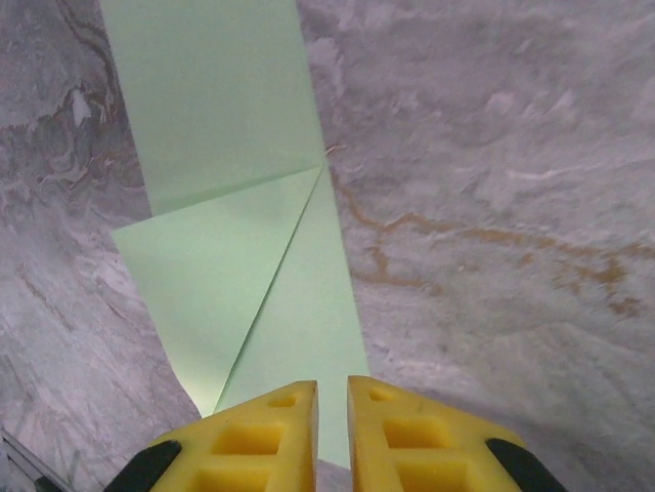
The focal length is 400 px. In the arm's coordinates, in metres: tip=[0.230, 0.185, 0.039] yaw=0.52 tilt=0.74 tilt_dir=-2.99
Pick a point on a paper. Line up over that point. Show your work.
Paper: pixel (237, 265)
Where the gripper would land: (392, 357)
Error right in the picture ~ -0.065 m
Error up in the picture ~ 0.018 m
Picture right, in the arm's axes = (cos(yaw), sin(yaw)) = (cos(0.52), sin(0.52)) = (0.868, 0.497)
Picture up, in the arm's axes = (-sin(yaw), cos(yaw)) = (-0.497, 0.868)
Move = error right * picture right + error up * picture up = -0.065 * (0.868, 0.497) + 0.018 * (-0.497, 0.868) = (-0.065, -0.017) m
Goal = tip + move = (0.230, 0.185) + (-0.065, -0.017) = (0.165, 0.168) m
Distance to move = sqrt((-0.065)**2 + (-0.017)**2) = 0.067 m
Lined up to begin with (within 0.02 m)? 0.067 >= 0.02, so no
